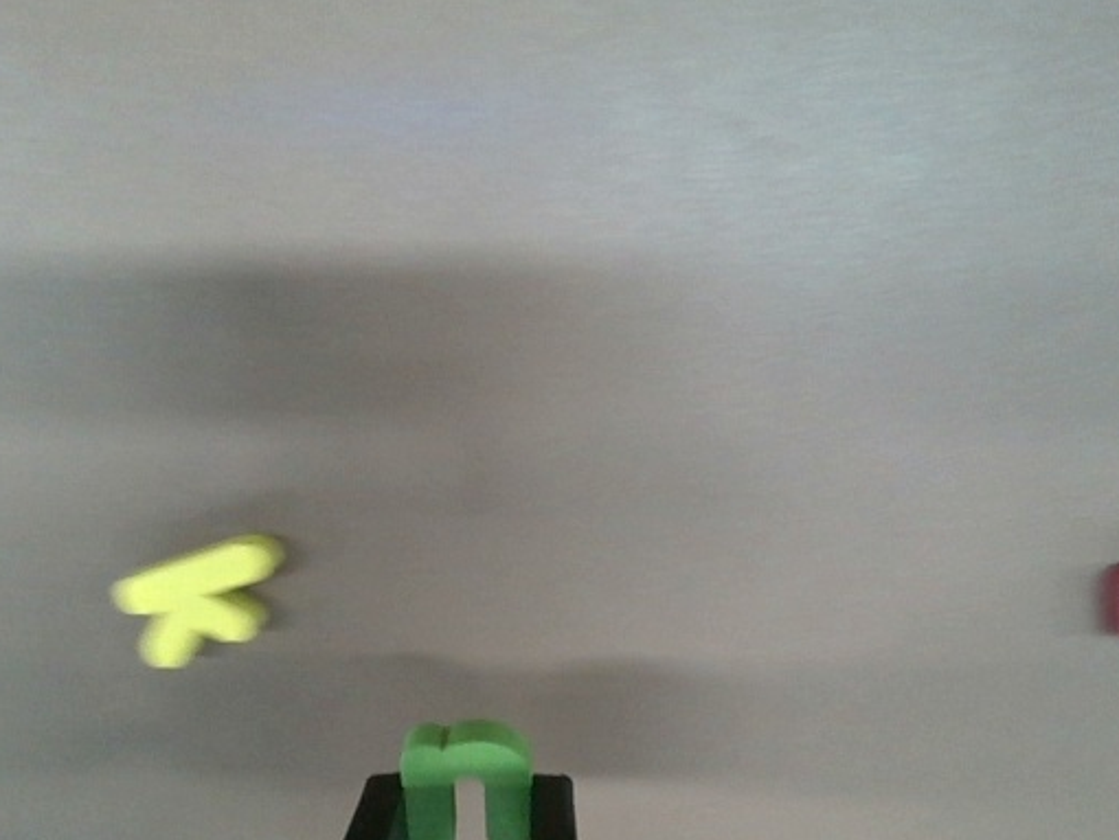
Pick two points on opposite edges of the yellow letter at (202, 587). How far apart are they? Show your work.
Physical size: about 2.1 cm
Edge pixels: (189, 553), (225, 642)
Size in pixels = sqrt((225 - 189)^2 + (642 - 553)^2) = 96 px
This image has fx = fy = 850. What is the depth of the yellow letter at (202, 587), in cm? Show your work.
Distance from the camera = focal length * physical size / size in pixels = 850 * 2.1 / 96 = 18.6 cm
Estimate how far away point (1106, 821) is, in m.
0.199
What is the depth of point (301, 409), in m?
0.175
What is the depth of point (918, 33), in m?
0.151
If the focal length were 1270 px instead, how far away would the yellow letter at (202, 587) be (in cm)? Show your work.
Distance from the camera = focal length * physical size / size in pixels = 1270 * 2.1 / 96 = 27.8 cm
